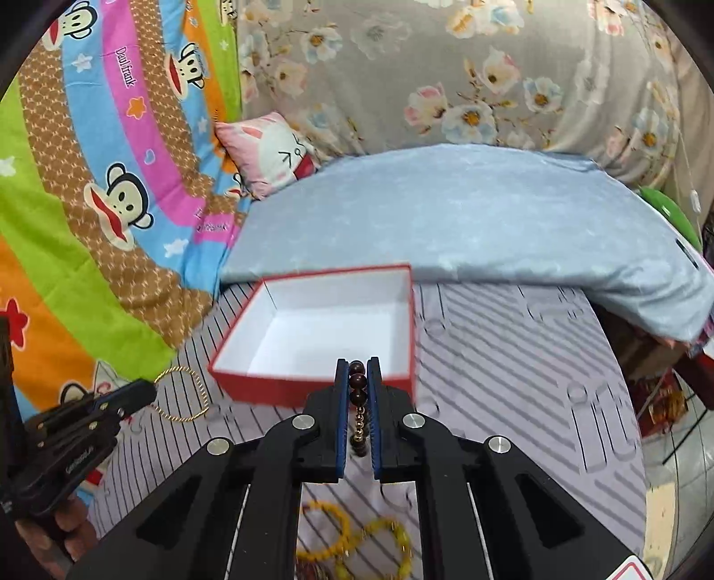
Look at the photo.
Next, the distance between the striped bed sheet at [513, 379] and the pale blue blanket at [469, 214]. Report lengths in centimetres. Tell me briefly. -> Straight line: 36.9 centimetres.
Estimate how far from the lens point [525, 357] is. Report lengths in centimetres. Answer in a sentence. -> The camera is 27.9 centimetres from point [525, 357].
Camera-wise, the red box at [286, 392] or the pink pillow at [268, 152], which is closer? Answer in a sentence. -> The red box is in front.
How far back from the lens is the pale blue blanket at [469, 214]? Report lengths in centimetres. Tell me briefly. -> Looks like 51.6 centimetres.
